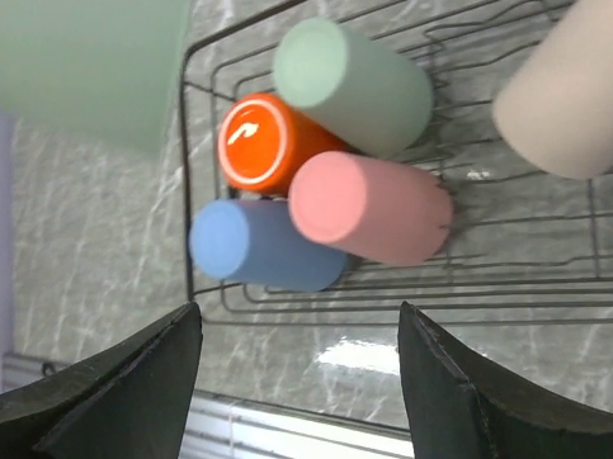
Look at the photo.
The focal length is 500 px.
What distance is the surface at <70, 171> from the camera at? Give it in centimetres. 74.3 cm
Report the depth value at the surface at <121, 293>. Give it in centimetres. 67.4 cm
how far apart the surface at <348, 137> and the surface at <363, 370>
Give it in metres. 0.226 m
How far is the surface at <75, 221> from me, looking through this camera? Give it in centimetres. 73.2 cm
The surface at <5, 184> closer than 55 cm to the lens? no
